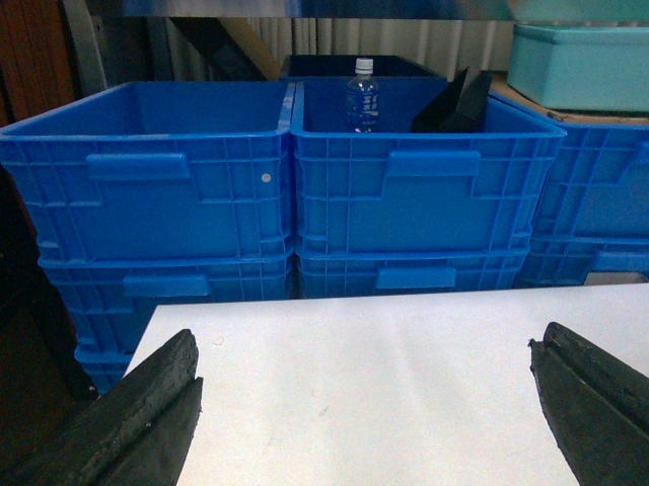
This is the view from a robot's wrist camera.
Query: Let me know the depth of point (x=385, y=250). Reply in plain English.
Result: Point (x=385, y=250) lies at roughly 52.2 cm from the camera.
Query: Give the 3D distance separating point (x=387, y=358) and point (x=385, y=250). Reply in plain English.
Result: Between point (x=387, y=358) and point (x=385, y=250), the distance is 14.3 cm.
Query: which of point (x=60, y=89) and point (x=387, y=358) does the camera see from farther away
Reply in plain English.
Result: Comparing point (x=387, y=358) and point (x=60, y=89), the more distant object is point (x=60, y=89).
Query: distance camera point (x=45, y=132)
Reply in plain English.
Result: From where the picture was taken, point (x=45, y=132) is about 48.2 cm away.
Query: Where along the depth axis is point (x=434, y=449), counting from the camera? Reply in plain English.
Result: Seen from the camera, point (x=434, y=449) lies at a depth of 34.7 cm.
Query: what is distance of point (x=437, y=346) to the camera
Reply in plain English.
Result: From the viewpoint of this photo, point (x=437, y=346) is 45.6 cm away.
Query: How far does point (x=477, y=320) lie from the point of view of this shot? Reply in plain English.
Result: The distance between the camera and point (x=477, y=320) comes out to 49.4 cm.
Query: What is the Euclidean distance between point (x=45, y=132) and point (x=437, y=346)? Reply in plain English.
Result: Straight-line distance, point (x=45, y=132) to point (x=437, y=346): 51.9 cm.
